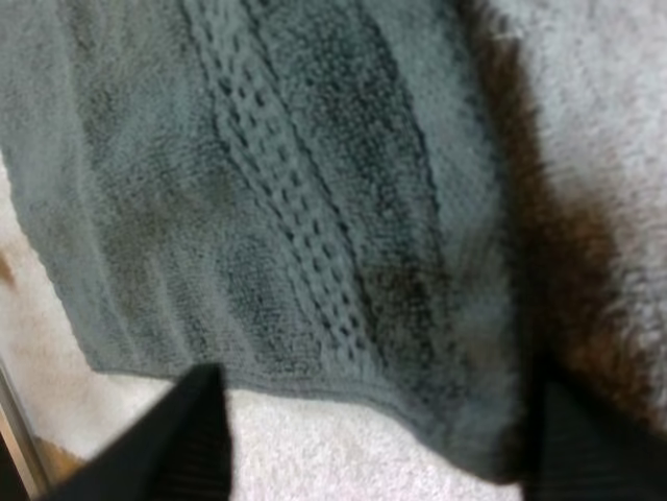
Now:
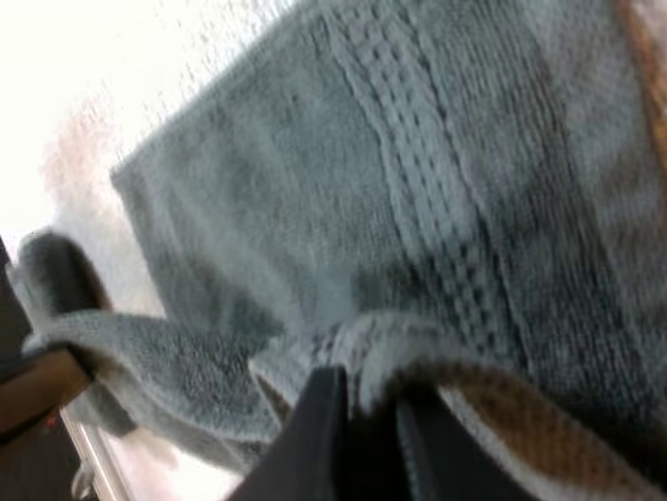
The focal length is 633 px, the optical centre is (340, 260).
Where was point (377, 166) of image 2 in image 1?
out of view
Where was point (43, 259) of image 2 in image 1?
out of view
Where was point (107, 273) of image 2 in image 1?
out of view
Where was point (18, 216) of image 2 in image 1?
out of view
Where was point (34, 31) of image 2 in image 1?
out of view
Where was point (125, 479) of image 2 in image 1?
out of view
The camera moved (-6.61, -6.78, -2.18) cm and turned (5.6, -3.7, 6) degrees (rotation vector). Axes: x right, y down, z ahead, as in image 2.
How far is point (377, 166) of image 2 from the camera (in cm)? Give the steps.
In image 1: out of view, so can't triangulate
Estimated depth ≈ 18.8 cm
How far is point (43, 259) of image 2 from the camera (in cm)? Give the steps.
In image 1: out of view, so can't triangulate
Estimated depth ≈ 44.7 cm
